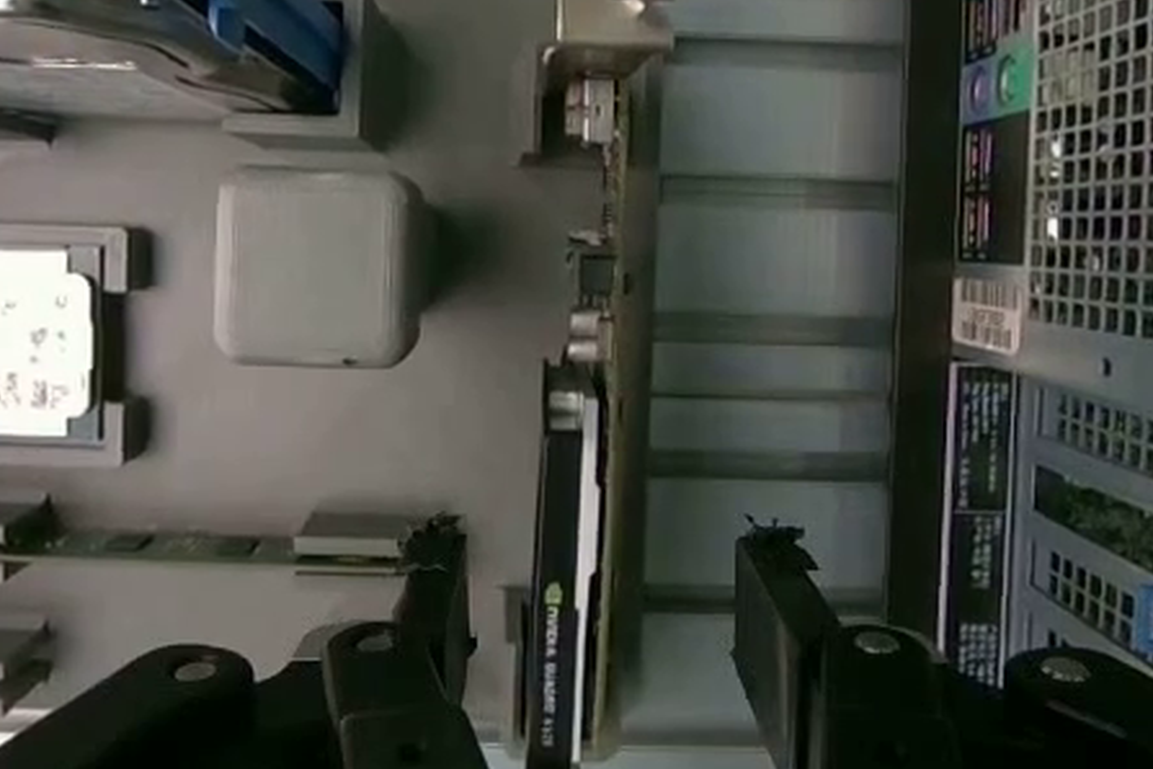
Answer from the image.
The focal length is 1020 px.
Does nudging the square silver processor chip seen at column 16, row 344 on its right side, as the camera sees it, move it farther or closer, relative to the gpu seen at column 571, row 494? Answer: farther
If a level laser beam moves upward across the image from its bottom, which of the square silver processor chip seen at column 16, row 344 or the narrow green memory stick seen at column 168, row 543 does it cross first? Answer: the narrow green memory stick
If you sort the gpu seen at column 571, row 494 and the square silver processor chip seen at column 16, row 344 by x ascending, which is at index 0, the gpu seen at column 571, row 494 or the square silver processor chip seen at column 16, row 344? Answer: the square silver processor chip
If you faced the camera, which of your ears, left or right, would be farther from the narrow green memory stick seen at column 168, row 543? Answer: left
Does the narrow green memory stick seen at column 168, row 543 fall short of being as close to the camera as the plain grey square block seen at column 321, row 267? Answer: yes
